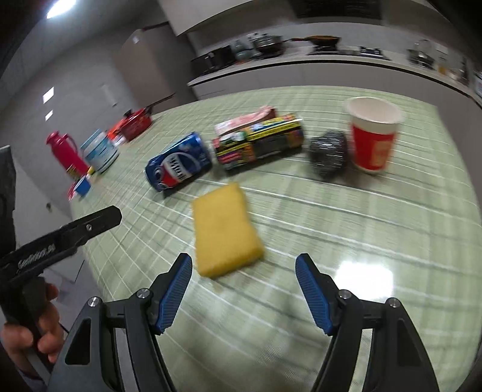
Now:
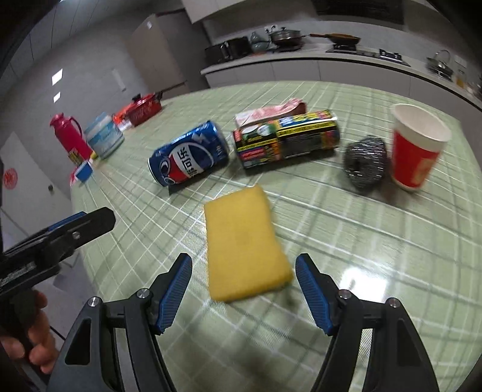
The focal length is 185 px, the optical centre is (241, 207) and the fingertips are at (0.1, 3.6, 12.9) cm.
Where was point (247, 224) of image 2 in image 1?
[226, 214]
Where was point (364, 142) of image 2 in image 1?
[324, 136]
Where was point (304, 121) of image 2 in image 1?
[272, 125]
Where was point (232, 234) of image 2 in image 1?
[214, 223]
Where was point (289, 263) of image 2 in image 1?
[262, 242]
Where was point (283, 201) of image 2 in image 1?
[257, 194]
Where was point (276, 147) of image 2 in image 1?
[250, 149]
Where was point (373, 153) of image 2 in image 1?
[330, 144]
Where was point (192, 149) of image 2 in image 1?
[181, 157]
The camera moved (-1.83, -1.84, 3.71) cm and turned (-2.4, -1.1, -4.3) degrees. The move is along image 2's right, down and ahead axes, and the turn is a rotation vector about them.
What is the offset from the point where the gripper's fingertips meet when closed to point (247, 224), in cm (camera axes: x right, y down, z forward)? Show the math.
In image 1: (226, 214)
Lens distortion: small
With the camera's turn undone = (226, 214) rotated by (2.4, 1.1, 4.3) degrees = (229, 205)
Shift in y = 205 − 224 = -19 px
Pixels from centre = 205 − 207 = -2 px
Depth = (focal length × move down − pixels from centre × move ahead) ÷ shift = (185 × (-1.84) − (-2) × 3.71) ÷ (-19) = (-340.4 − (-7.42)) ÷ (-19) = -332.98 ÷ (-19) = 17.5 cm
Right of the camera = (x − centre x) × depth ÷ focal length = (247 − 241) × 17.5 ÷ 185 = 0.6 cm
Down from the camera = (y − centre y) × depth ÷ focal length = (224 − 207) × 17.5 ÷ 185 = 1.6 cm
Offset = (right, down, depth) − fingertips = (0.6, 1.6, 17.5) − (0.1, 3.6, 12.9) = (0.5, -2.0, 4.6) cm
Would the fingertips close on that exact spot? no
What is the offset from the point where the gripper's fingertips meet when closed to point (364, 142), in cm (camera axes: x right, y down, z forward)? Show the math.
In image 1: (324, 136)
Lens distortion: too large to triangulate
Depth by eye ≈ 15.0 cm
Right of the camera ≈ 12.5 cm
Down from the camera ≈ -6.6 cm
Offset = (right, down, depth) − fingertips = (12.5, -6.6, 15.0) − (0.1, 3.6, 12.9) = (12.4, -10.2, 2.1) cm
Would the fingertips close on that exact spot? no
